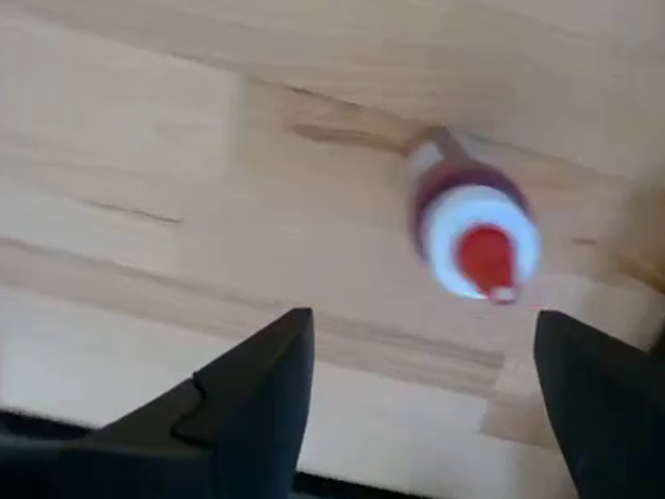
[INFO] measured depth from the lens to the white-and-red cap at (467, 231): 134 mm.
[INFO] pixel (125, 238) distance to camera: 248 mm.
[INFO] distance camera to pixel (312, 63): 214 mm.
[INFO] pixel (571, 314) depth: 245 mm.
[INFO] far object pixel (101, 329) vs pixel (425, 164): Pixel (101, 329).
